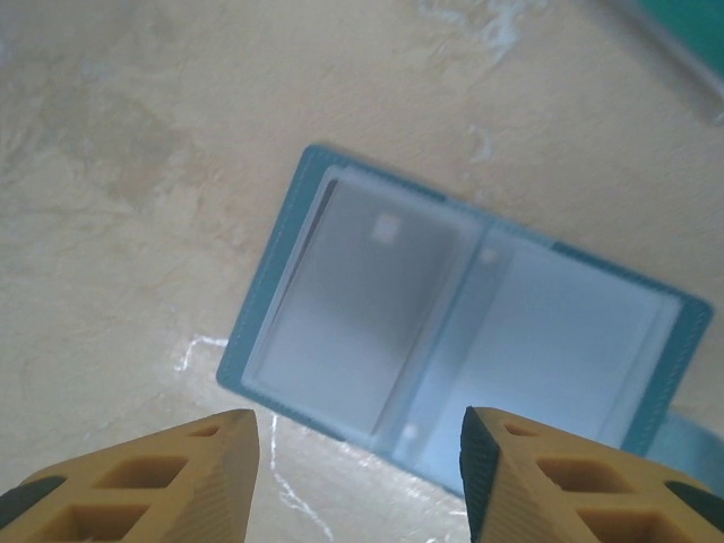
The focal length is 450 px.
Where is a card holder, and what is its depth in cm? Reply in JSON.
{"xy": [401, 308], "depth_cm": 17.3}
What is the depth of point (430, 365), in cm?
17.3
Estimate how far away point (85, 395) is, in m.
0.197
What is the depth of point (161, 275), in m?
0.191
